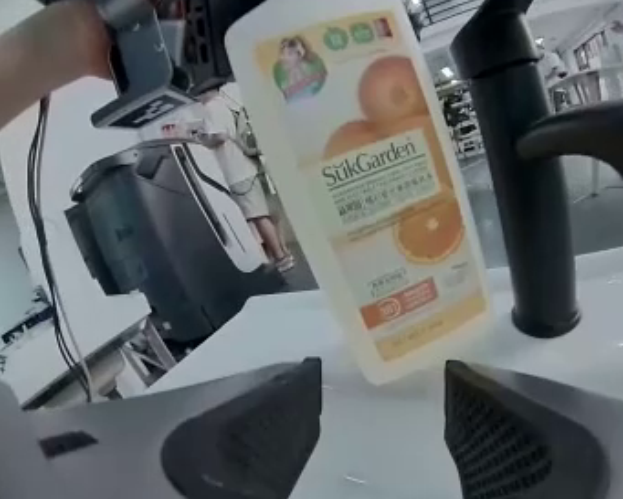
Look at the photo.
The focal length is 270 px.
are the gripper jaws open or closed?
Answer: open
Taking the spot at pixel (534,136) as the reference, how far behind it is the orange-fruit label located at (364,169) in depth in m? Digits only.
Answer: 0.045
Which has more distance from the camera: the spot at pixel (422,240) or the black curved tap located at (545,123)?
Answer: spot at pixel (422,240)
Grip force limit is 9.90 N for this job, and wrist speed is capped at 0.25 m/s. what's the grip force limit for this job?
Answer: The grip force limit is 9.90 N.
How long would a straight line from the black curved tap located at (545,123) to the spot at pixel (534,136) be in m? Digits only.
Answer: 0.008
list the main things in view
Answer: bottle, black tap, white basin, gripper jaws, person, cables
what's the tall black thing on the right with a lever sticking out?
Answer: a tap
